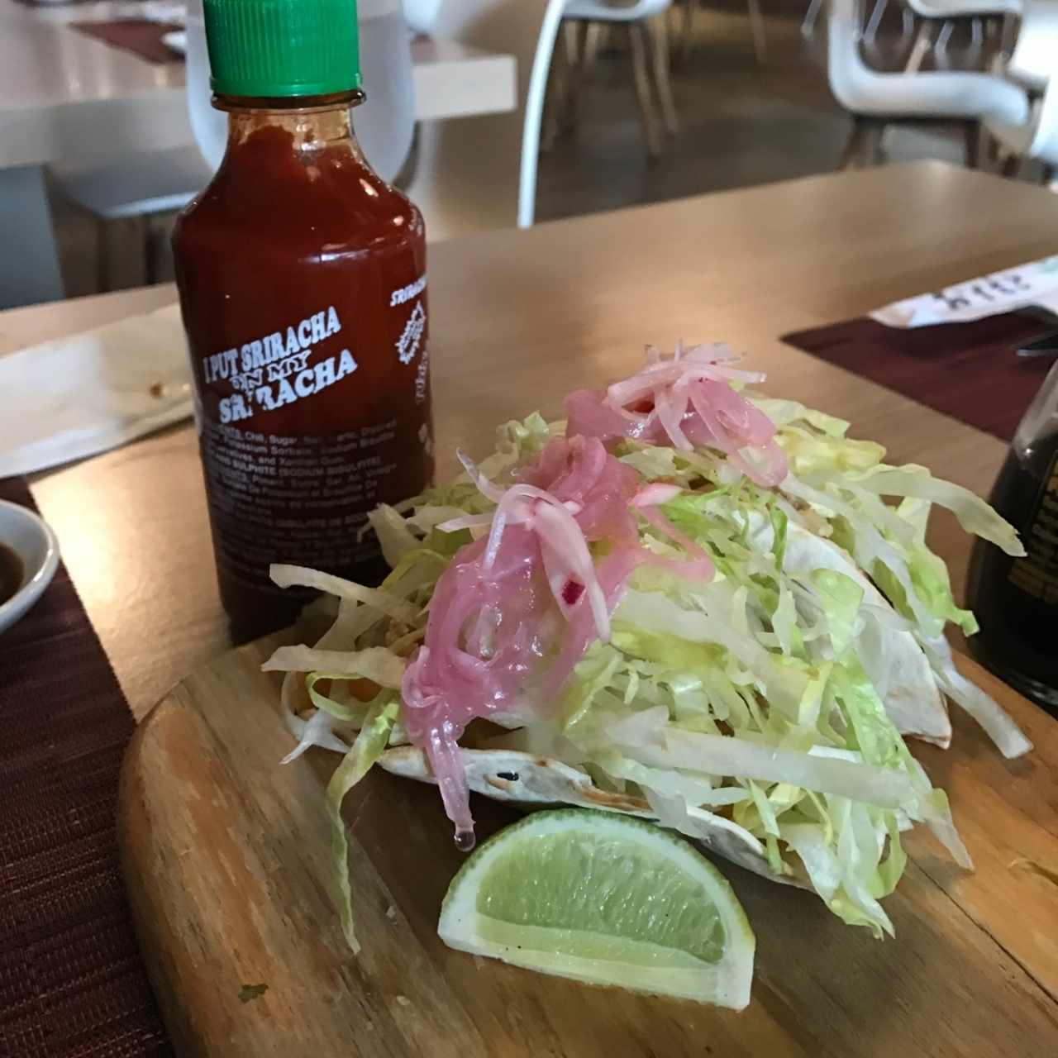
Operator: What's the as-the-crow-flies distance from the folded tortilla at 581,793 to the lime wedge at 602,907? Reply in plain English.
Robot: ~2cm
Operator: depth of the lime wedge at 602,907
Reply in plain English.
Robot: The lime wedge at 602,907 sits about 28cm away.
Operator: How long is it, the lime wedge at 602,907? Reply in plain English.
Robot: I'd put the lime wedge at 602,907 at 5cm.
Operator: How far is the folded tortilla at 581,793 from me, looking through this camera? Reply in plain English.
Robot: About 28cm from the camera.
